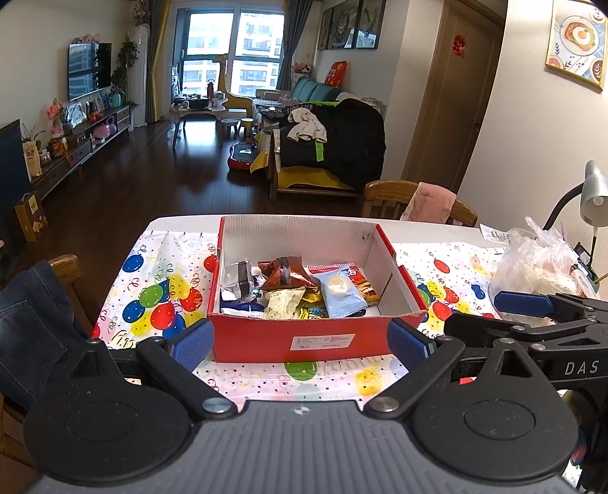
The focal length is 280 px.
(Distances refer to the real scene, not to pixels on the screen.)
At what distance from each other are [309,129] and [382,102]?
0.718 meters

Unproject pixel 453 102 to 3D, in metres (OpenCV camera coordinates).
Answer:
(1.354, -1.332, 1.995)

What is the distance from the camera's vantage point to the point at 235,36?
3.603 m

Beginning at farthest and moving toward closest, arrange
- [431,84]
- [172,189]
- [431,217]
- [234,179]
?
[234,179], [172,189], [431,84], [431,217]

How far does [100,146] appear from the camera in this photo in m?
2.605

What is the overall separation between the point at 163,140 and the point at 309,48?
107.31 inches

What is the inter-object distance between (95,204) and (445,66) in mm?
3146

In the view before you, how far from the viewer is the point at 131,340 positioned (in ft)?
1.170

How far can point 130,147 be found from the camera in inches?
117.48

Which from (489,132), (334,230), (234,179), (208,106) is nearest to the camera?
(334,230)

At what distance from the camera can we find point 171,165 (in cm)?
263.7

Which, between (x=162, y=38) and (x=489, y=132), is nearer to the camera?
(x=489, y=132)

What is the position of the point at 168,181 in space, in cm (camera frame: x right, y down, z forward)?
(-121.3, -66.0, 234.6)

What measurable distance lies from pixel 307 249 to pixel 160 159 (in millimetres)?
2892

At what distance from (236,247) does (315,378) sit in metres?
0.262

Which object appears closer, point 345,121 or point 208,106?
point 345,121

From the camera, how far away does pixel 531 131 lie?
80.1cm

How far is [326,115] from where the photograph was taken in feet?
6.195

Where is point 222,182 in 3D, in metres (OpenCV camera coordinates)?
(-0.694, -0.623, 2.405)

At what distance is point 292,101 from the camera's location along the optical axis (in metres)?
3.323

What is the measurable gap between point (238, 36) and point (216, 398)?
17.027 feet

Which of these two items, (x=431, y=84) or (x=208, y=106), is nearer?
(x=431, y=84)

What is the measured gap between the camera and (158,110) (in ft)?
12.748
